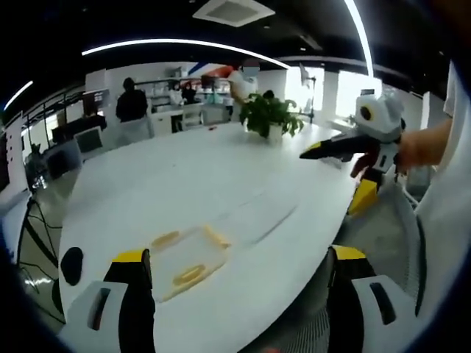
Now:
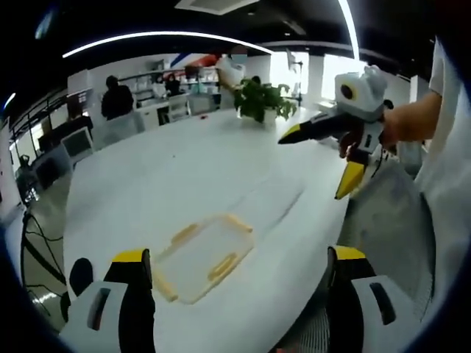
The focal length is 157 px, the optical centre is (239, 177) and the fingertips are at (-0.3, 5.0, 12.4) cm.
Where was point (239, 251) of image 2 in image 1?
[209, 265]
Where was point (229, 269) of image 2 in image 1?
[198, 278]
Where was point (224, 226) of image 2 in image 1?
[202, 238]
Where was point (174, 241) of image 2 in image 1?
[154, 245]
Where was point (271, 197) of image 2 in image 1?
[259, 214]
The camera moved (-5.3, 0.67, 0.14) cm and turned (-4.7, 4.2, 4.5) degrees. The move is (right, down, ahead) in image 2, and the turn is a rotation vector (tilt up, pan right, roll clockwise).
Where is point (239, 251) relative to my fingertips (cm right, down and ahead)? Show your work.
In image 1: (209, 265)
Lens distortion: too large to triangulate
Depth by eye ~ 25.4 cm
Right of the camera ~ 0.0 cm
Down from the camera ~ 13.2 cm
From the fingertips = (right, down, depth) - fingertips = (0.0, 13.2, 25.4) - (-0.3, 5.0, 12.4) = (0.3, 8.2, 13.0) cm
Would closing now pinch that exact spot? no
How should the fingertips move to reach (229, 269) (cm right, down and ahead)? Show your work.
In image 1: (198, 278)
Lens distortion: too large to triangulate
Depth by eye ~ 21.5 cm
Right of the camera ~ -1.6 cm
Down from the camera ~ 14.5 cm
From the fingertips = (right, down, depth) - fingertips = (-1.6, 14.5, 21.5) - (-0.3, 5.0, 12.4) = (-1.3, 9.5, 9.1) cm
Would closing now pinch that exact spot? no
